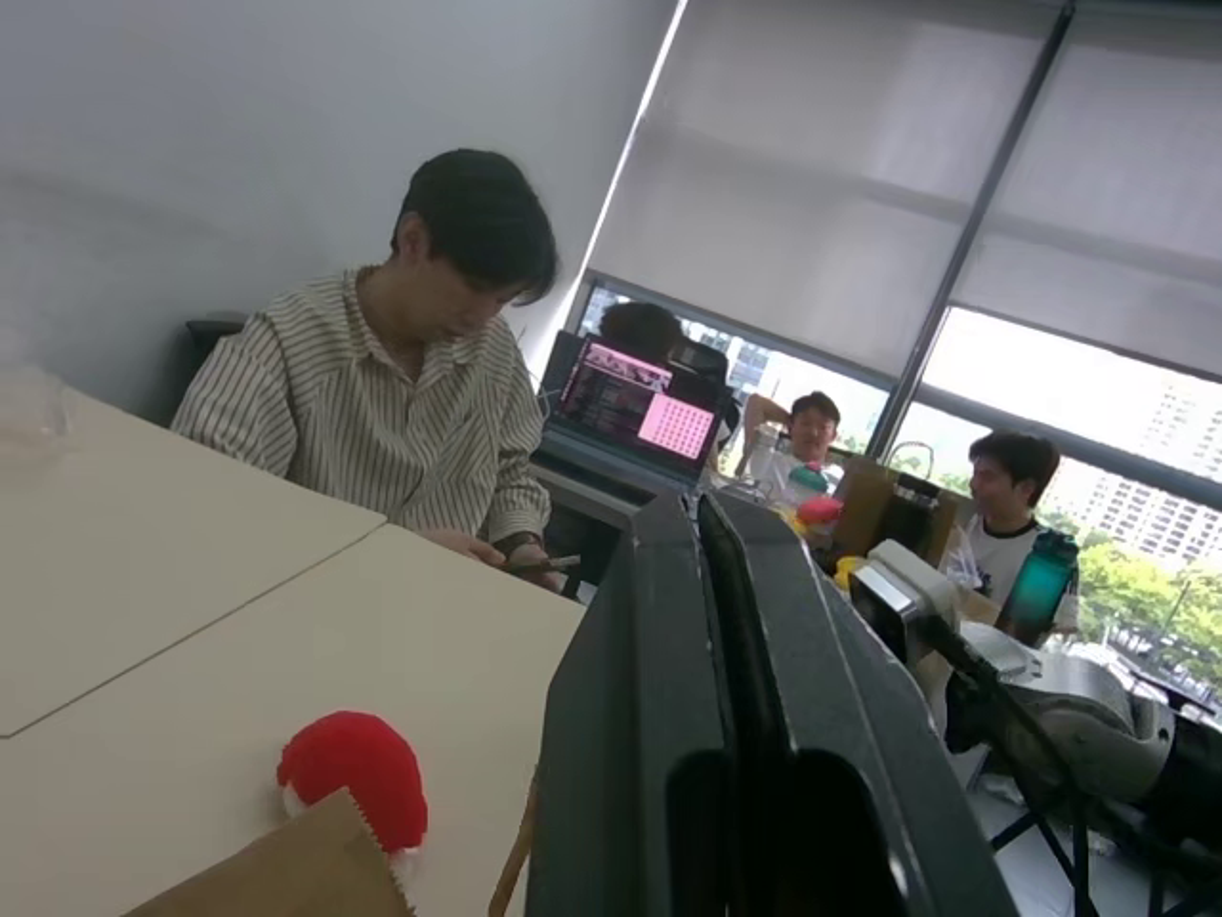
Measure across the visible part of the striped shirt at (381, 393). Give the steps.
True size ≈ 44.0 cm
Endpoints: (234, 336), (529, 452)
Size in pixels = √((529 − 234)² + (452 − 336)²) = 317 px
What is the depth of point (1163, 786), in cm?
36.9
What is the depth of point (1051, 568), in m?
1.30
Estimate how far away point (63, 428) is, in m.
0.64
